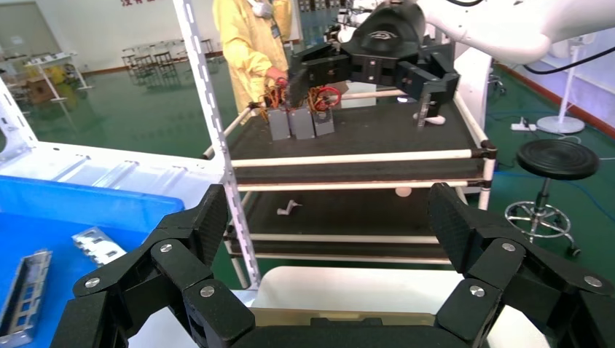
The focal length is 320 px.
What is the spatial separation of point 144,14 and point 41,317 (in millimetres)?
6286

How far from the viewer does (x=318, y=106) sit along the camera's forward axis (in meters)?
1.620

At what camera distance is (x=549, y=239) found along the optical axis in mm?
2032

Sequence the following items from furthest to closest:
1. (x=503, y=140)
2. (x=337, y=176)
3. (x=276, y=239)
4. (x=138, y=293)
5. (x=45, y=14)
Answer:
(x=45, y=14), (x=503, y=140), (x=276, y=239), (x=337, y=176), (x=138, y=293)

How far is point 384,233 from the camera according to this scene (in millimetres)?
1620

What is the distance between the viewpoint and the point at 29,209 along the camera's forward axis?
19.87 inches

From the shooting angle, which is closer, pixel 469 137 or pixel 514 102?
pixel 469 137

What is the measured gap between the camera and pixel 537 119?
3.704 meters

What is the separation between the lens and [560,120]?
11.418ft

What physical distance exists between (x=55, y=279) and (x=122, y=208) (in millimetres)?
123

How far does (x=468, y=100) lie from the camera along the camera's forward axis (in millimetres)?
2213

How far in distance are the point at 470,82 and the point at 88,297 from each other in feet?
8.206

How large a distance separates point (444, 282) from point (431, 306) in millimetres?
77

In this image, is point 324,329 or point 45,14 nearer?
point 324,329

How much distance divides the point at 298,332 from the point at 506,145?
145.46 inches

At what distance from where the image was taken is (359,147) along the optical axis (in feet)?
4.557

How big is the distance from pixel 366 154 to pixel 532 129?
10.367ft

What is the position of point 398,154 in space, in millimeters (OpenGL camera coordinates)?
(362, 76, -1256)

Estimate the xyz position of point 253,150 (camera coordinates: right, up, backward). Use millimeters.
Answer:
(-238, 105, -1414)

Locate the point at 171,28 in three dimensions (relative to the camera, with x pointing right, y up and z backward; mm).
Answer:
(-2364, 2532, -5516)

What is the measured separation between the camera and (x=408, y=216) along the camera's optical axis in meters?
1.718

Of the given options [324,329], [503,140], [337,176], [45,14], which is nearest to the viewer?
[324,329]

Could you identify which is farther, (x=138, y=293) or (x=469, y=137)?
(x=469, y=137)
